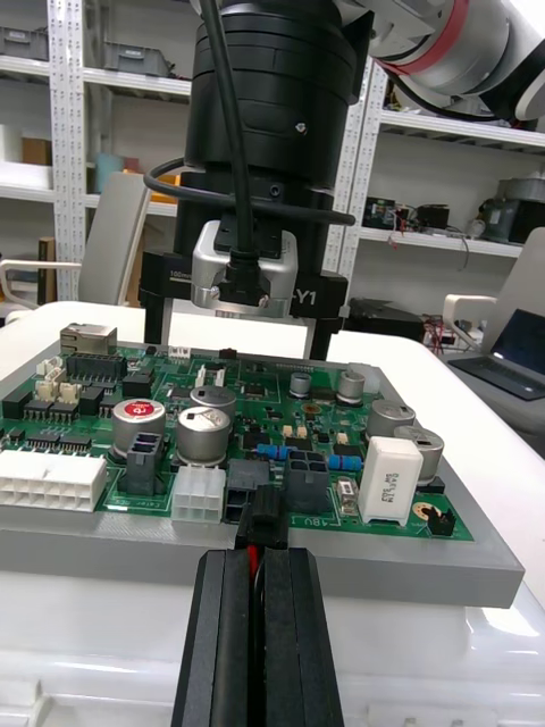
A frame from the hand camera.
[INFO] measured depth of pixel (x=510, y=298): 167.7 cm.
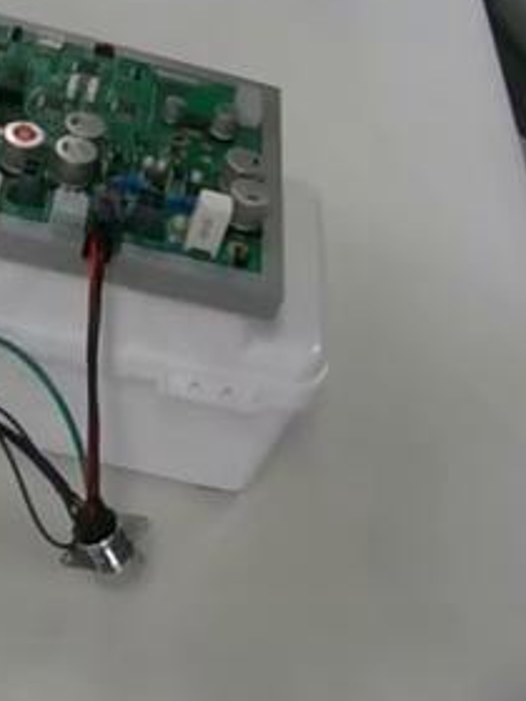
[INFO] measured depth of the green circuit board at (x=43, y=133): 45.2 cm.
